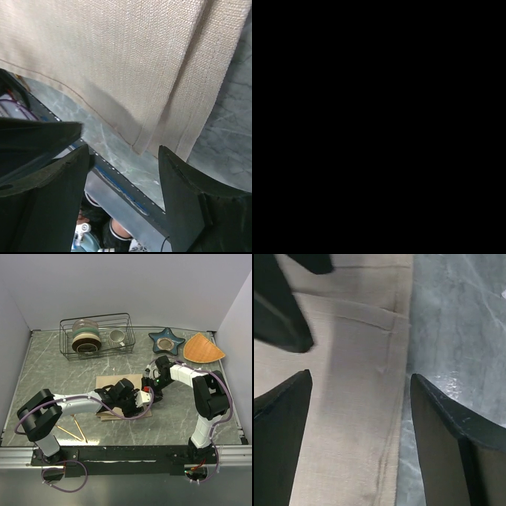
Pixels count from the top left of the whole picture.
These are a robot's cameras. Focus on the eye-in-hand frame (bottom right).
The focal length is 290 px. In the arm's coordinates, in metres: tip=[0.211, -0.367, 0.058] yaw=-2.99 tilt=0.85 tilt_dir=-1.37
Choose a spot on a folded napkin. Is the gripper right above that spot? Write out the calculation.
Folded napkin: pixel (357, 389)
Spot straight below the gripper: (366, 370)
Gap right in the image ~ -0.006 m
Gap up in the image ~ -0.013 m
Image right, in the arm's axes = (cos(yaw), sin(yaw)) = (cos(-2.99), sin(-2.99)) = (-0.989, -0.151)
Image up, in the arm's axes = (-sin(yaw), cos(yaw)) = (0.151, -0.989)
Move = gap right * image right + gap up * image up = -0.006 * (-0.989, -0.151) + (-0.013) * (0.151, -0.989) = (0.004, 0.014) m
Target = tip + move = (0.211, -0.367) + (0.004, 0.014) = (0.215, -0.353) m
Length of the move = sqrt(0.004**2 + 0.014**2) = 0.015 m
Lined up (within 0.02 m)? 0.015 < 0.02, so yes
